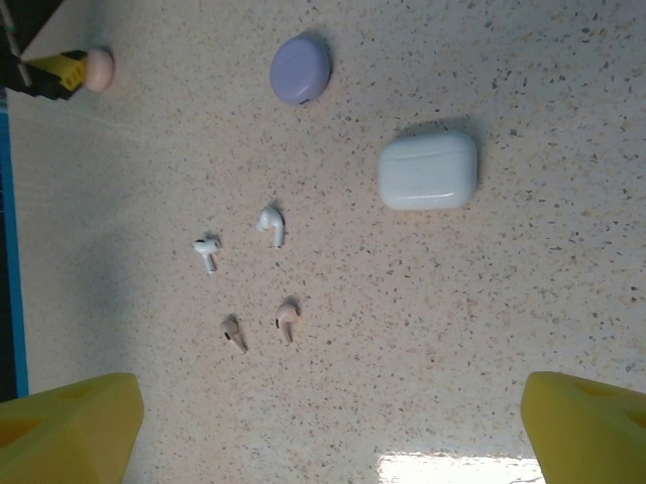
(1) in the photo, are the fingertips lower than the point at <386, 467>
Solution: No.
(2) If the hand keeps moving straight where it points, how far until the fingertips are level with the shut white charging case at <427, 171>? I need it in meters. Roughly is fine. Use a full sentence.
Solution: Depth-wise, along the approach, the shut white charging case at <427, 171> lies in front of the fingers by 0.16 m.
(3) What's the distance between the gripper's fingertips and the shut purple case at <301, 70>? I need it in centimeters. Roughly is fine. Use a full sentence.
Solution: Measured from the fingertips, the shut purple case at <301, 70> is 25 cm away.
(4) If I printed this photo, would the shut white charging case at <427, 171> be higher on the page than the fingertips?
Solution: Yes.
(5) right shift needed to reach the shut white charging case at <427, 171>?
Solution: Yes.
